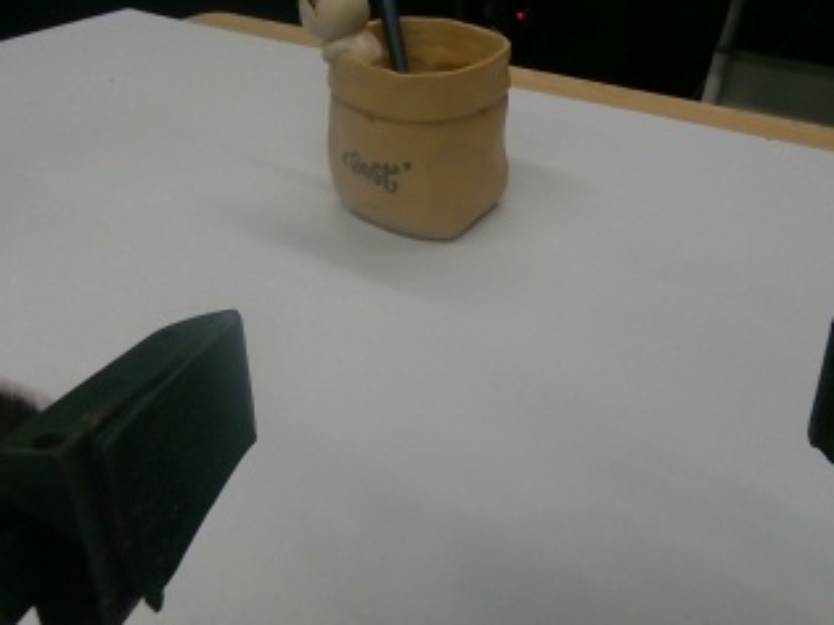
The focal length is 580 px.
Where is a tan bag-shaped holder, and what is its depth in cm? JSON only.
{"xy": [419, 120], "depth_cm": 22.4}
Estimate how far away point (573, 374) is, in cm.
20.2
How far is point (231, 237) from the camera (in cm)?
26.8
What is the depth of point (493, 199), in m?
0.273
